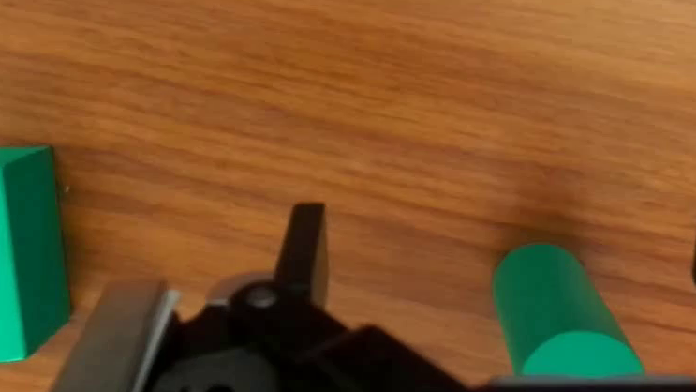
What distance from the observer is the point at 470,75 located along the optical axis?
0.674ft

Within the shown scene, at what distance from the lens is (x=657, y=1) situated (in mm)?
194

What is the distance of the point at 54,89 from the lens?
0.221 metres

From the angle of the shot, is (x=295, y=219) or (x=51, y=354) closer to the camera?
(x=295, y=219)

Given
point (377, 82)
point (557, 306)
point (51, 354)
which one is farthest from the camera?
point (51, 354)

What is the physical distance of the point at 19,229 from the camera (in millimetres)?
210

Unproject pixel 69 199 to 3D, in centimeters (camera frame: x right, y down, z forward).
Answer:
(-8.9, 0.1, 23.0)

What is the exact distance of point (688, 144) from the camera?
0.672 ft

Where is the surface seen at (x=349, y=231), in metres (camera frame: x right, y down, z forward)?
(0.001, 0.011, 0.223)

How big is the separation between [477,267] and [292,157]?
0.226 feet

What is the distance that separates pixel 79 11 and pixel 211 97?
47 millimetres

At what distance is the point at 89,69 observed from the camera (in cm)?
21.8

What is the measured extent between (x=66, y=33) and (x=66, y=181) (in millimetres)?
47

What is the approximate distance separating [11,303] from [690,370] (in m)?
0.212

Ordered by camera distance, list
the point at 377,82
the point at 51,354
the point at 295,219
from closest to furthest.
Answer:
the point at 295,219 → the point at 377,82 → the point at 51,354

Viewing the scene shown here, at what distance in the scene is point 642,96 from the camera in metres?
0.202

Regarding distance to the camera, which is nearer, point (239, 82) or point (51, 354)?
point (239, 82)

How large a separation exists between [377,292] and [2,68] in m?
0.137

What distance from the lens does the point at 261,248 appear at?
0.228 m

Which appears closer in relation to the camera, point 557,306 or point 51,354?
point 557,306

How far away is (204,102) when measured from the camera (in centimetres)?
21.7

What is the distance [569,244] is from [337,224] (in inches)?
2.93

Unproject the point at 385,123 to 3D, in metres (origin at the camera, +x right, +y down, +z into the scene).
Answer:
(0.012, -0.023, 0.212)
